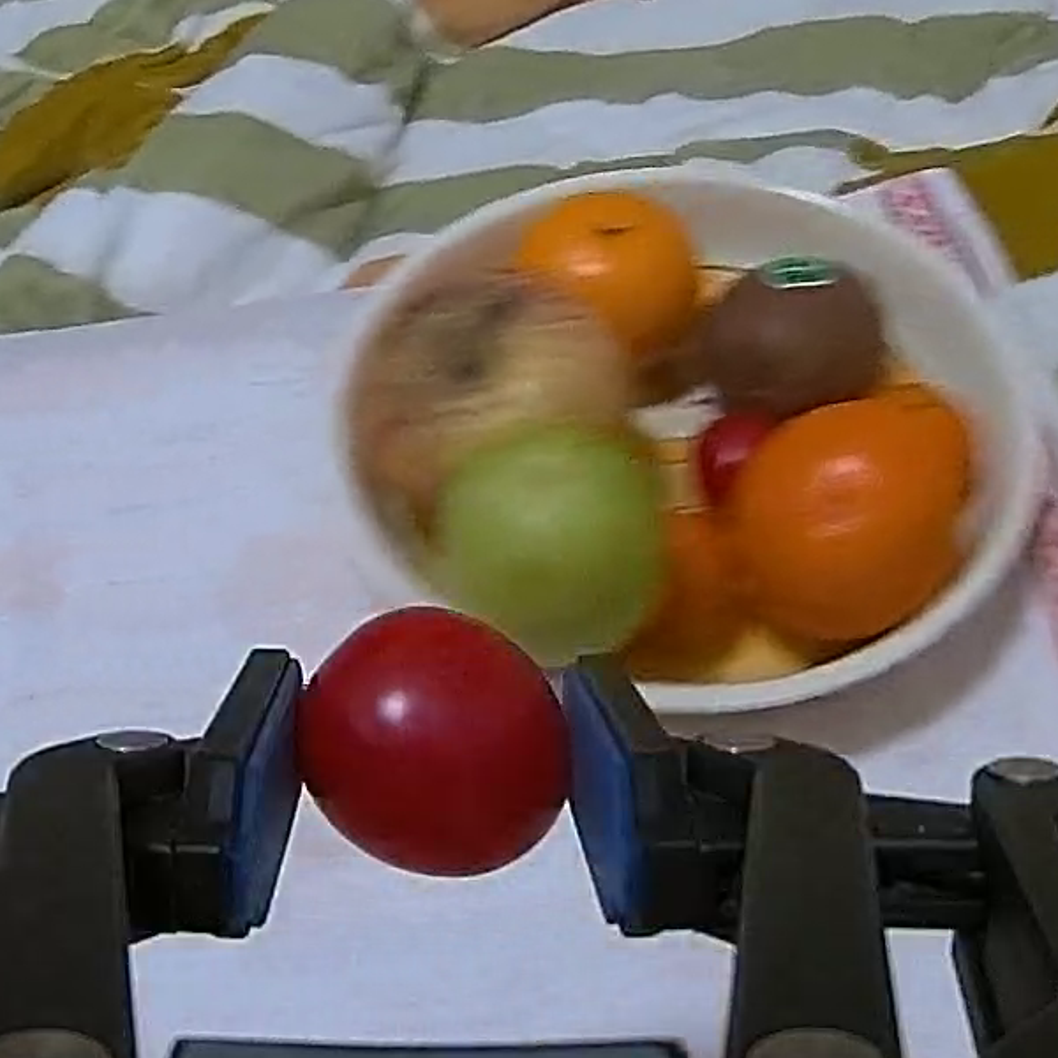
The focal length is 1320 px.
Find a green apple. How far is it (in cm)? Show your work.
Location: (547, 524)
Edge pixels: (434, 544), (663, 544)
Apparent span = 663 - 434 = 229 px
Physical span ≈ 5.1 cm
Distance from the camera = focal length × physical span / apparent span = 1320 × 5.1 / 229 = 29.4 cm
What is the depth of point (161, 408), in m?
0.42
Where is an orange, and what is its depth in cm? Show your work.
Location: (841, 517)
Edge pixels: (822, 407), (892, 626)
Apparent span = √((892 - 822)² + (626 - 407)²) = 230 px
Physical span ≈ 5.6 cm
Distance from the camera = focal length × physical span / apparent span = 1320 × 5.6 / 230 = 32.1 cm
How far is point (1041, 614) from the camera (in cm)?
32.5
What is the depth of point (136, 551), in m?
0.38
